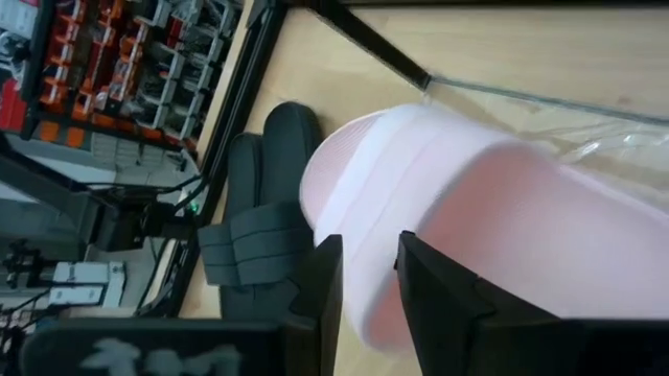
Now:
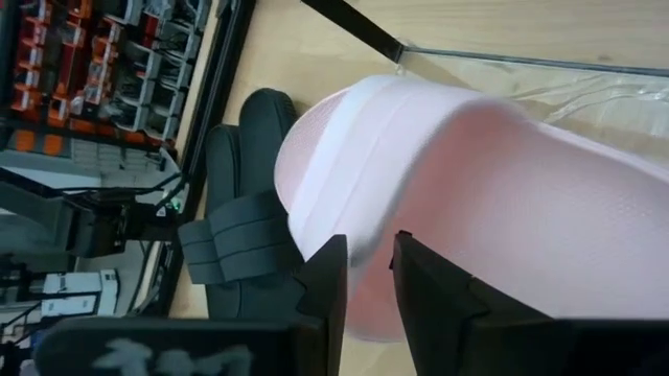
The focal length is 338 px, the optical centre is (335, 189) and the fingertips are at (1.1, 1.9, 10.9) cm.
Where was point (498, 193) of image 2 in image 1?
[516, 225]
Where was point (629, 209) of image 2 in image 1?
[634, 243]
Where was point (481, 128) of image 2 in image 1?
[505, 164]
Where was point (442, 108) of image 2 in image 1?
[471, 146]
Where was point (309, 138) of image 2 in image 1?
[339, 158]
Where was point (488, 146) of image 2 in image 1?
[511, 180]
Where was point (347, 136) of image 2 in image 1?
[377, 161]
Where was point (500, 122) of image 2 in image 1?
[524, 162]
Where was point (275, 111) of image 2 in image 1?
[300, 124]
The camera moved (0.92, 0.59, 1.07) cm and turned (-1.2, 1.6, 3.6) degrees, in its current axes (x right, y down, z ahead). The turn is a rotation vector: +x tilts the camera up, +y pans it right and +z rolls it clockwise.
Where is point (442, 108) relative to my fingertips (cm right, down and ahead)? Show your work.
Same point in image 1: (471, 146)
Lens distortion: small
Without the rotation = (471, 146) rotated by (1.2, -1.6, -3.6) degrees = (457, 131)
Shift in y = 131 - 108 = 23 px
Pixels from centre = 131 - 189 = -58 px
Depth = (focal length * move down - pixels from centre * move ahead) / shift = (338 * 0.59 - (-58) * 1.07) / 23 = (199.42 - (-62.06)) / 23 = 261.48 / 23 = 11.4 cm
Right of the camera = (x - centre x) * depth / focal length = (442 - 335) * 11.4 / 338 = 3.6 cm
Down from the camera = (y - centre y) * depth / focal length = (108 - 189) * 11.4 / 338 = -2.7 cm
From the fingertips = (right, down, depth) - fingertips = (3.6, -2.7, 11.4) - (1.1, 1.9, 10.9) = (2.5, -4.6, 0.5) cm
Between the fingers? no
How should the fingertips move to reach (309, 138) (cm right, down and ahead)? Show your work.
Same point in image 1: (339, 158)
Lens distortion: small
Without the rotation = (339, 158) rotated by (1.2, -1.6, -3.6) degrees = (327, 151)
Shift in x = 327 - 309 = 18 px
Pixels from centre = 327 - 335 = -8 px
Depth = (focal length * move right - pixels from centre * move ahead) / shift = (338 * 0.92 - (-8) * 1.07) / 18 = (310.96 - (-8.56)) / 18 = 319.52 / 18 = 17.8 cm
Right of the camera = (x - centre x) * depth / focal length = (309 - 335) * 17.8 / 338 = -1.4 cm
Down from the camera = (y - centre y) * depth / focal length = (138 - 189) * 17.8 / 338 = -2.7 cm
From the fingertips = (right, down, depth) - fingertips = (-1.4, -2.7, 17.8) - (1.1, 1.9, 10.9) = (-2.5, -4.6, 6.9) cm
Between the fingers? no
